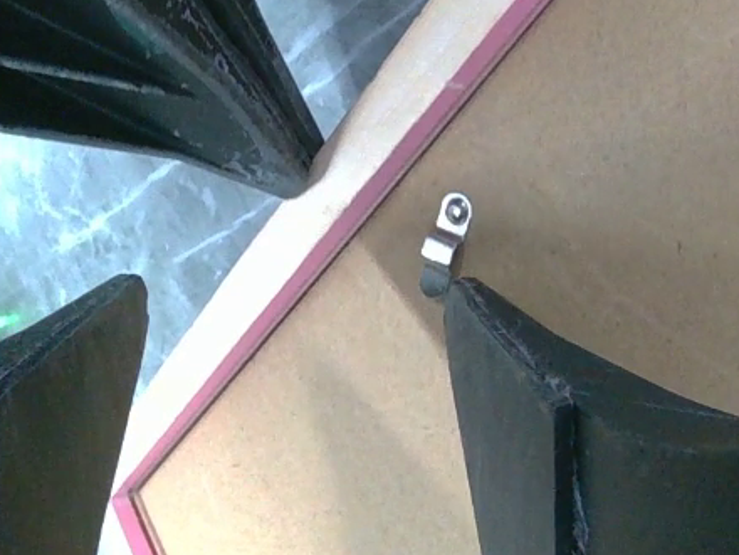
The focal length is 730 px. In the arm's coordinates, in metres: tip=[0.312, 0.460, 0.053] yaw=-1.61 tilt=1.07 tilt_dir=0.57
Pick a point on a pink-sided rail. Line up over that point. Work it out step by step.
Pink-sided rail: pixel (437, 113)
Going straight down, the gripper lands at: (388, 277)
Offset right in the picture ~ 0.019 m
Offset up in the picture ~ 0.037 m
Picture right, in the arm's axes = (cos(yaw), sin(yaw)) = (cos(-1.61), sin(-1.61)) = (-0.039, -0.999)
Picture up, in the arm's axes = (-sin(yaw), cos(yaw)) = (0.999, -0.039)
Move = offset right * picture right + offset up * picture up = 0.019 * (-0.039, -0.999) + 0.037 * (0.999, -0.039) = (0.036, -0.020) m
New position = tip + move = (0.312, 0.460) + (0.036, -0.020) = (0.348, 0.440) m
Length of the move = sqrt(0.036**2 + (-0.020)**2) = 0.041 m
Lined up to begin with (within 0.02 m)? 0.041 >= 0.02, so no
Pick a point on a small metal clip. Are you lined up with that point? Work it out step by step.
Small metal clip: pixel (442, 251)
Going straight down, the gripper lands at: (388, 277)
Offset right in the picture ~ 0.018 m
Offset up in the picture ~ 0.009 m
Picture right, in the arm's axes = (cos(yaw), sin(yaw)) = (cos(-1.61), sin(-1.61)) = (-0.039, -0.999)
Picture up, in the arm's axes = (-sin(yaw), cos(yaw)) = (0.999, -0.039)
Move = offset right * picture right + offset up * picture up = 0.018 * (-0.039, -0.999) + 0.009 * (0.999, -0.039) = (0.008, -0.018) m
New position = tip + move = (0.312, 0.460) + (0.008, -0.018) = (0.320, 0.442) m
Length of the move = sqrt(0.008**2 + (-0.018)**2) = 0.01970 m
Lined up (within 0.02 m)? 0.01970 < 0.02, so yes
